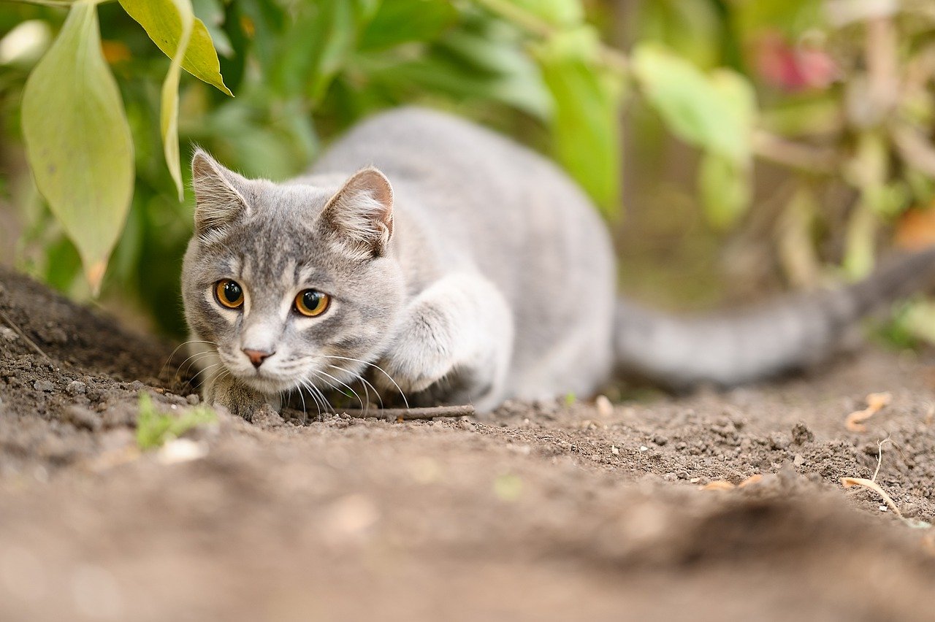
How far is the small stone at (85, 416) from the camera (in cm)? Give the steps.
Edge pixels: (64, 410), (101, 426)
Real span: about 8.4 cm
Span in the image = sqrt((101 - 64)^2 + (426 - 410)^2) = 40 px
Focal length: about 800 px
Depth = focal length * real span / span in the image = 800 * 8.4 / 40 = 168.0 cm
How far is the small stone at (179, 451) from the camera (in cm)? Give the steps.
Edge pixels: (157, 455), (207, 448)
Real span: about 9.2 cm
Span in the image = sqrt((207 - 157)^2 + (455 - 448)^2) = 50 px
Depth = focal length * real span / span in the image = 800 * 9.2 / 50 = 147.2 cm
